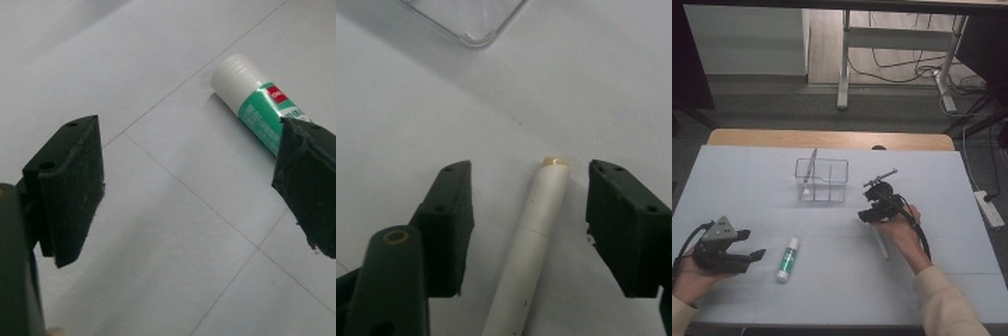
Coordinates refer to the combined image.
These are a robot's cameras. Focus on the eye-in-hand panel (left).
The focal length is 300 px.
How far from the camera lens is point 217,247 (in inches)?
5.58

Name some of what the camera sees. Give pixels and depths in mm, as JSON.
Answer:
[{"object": "green label", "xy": [256, 104], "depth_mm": 155}]

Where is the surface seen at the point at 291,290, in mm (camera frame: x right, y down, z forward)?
(55, 55, 134)

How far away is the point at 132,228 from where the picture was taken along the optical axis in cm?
14.4

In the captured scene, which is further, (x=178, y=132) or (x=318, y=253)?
(x=178, y=132)

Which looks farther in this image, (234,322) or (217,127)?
(217,127)

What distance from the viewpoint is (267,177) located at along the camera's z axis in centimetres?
16.0

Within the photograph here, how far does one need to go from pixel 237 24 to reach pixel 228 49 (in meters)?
0.03

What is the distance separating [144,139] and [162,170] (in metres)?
0.02

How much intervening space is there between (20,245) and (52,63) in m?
0.16

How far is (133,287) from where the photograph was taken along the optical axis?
132 millimetres

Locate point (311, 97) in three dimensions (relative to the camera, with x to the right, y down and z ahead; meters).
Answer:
(0.089, -0.044, 0.187)

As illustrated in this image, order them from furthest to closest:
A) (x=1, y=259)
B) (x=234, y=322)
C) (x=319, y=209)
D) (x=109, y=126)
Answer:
1. (x=109, y=126)
2. (x=234, y=322)
3. (x=319, y=209)
4. (x=1, y=259)

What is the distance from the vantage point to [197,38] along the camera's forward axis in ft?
0.68

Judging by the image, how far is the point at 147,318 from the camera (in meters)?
0.13

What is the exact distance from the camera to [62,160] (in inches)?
3.16

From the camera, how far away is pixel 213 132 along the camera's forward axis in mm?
172

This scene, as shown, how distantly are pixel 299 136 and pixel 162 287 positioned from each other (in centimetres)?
8.5
